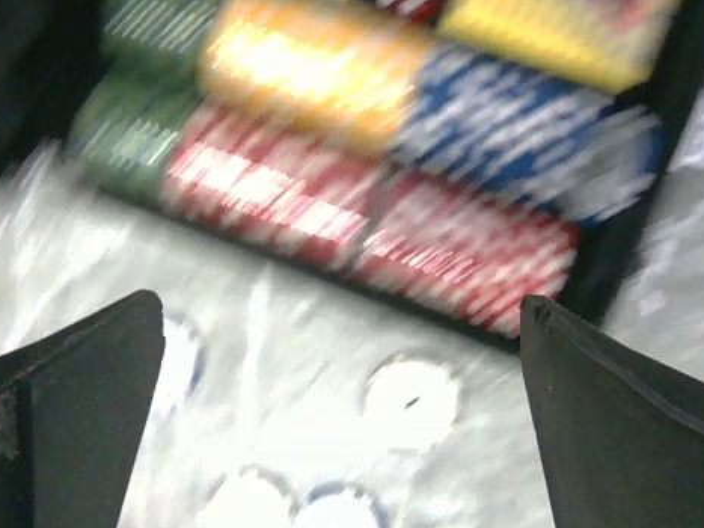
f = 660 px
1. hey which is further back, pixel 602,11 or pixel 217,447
Pixel 217,447
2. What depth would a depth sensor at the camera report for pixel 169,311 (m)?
0.282 meters
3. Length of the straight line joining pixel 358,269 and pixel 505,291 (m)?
0.050 meters
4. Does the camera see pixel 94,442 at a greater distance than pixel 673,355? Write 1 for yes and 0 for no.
0
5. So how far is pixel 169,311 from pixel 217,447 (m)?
0.063 meters
